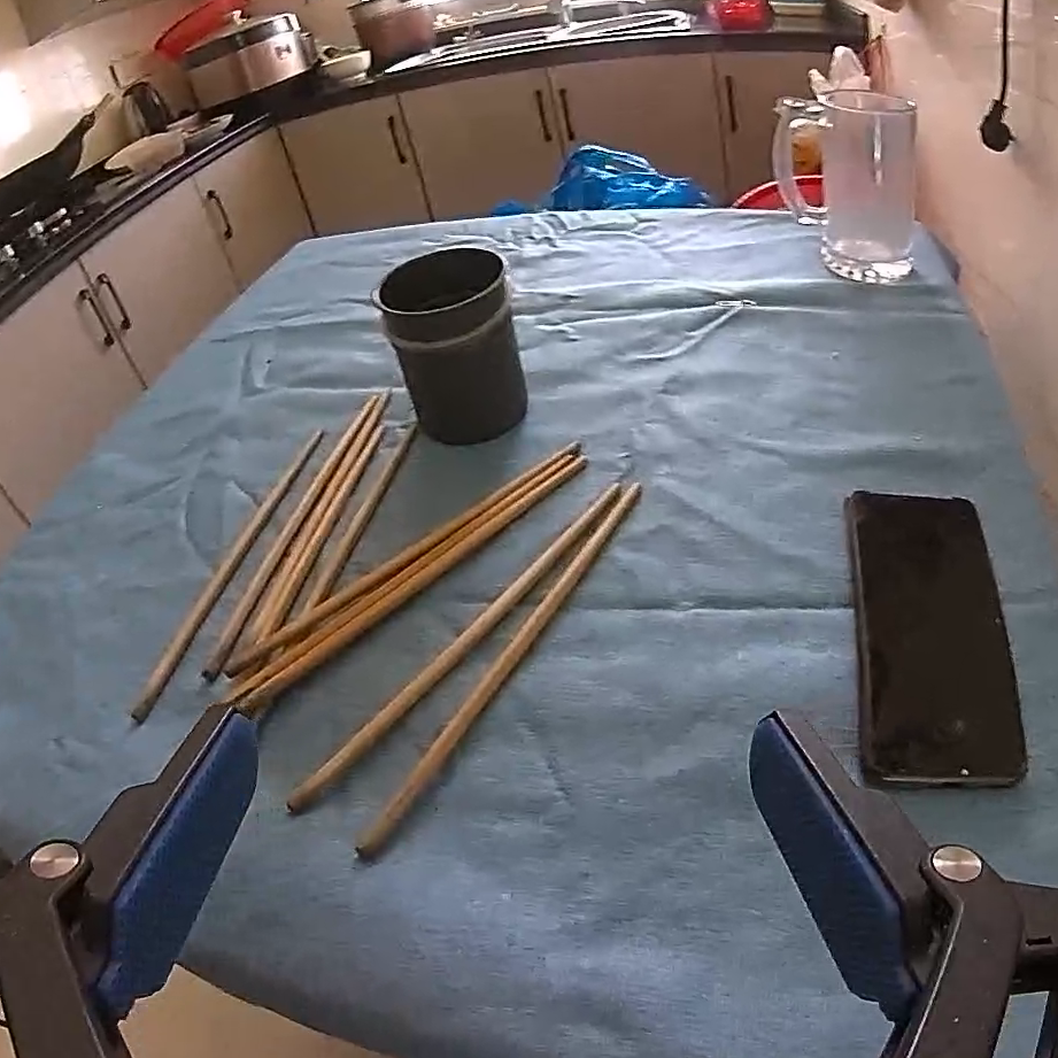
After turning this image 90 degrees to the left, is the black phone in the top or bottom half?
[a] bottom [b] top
[b] top
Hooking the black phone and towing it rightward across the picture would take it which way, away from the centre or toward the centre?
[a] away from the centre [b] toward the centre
[a] away from the centre
